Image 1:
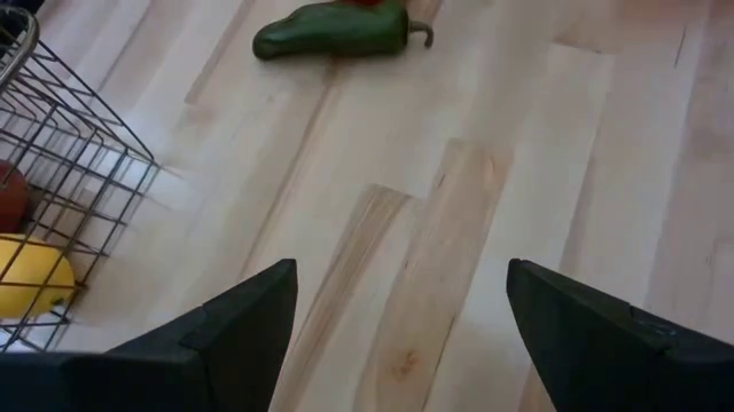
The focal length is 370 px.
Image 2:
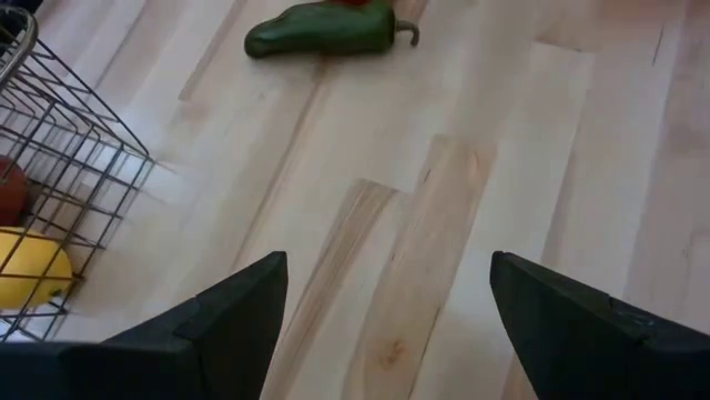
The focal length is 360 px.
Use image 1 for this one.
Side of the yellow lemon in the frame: left.
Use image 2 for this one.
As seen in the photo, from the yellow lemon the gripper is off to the right.
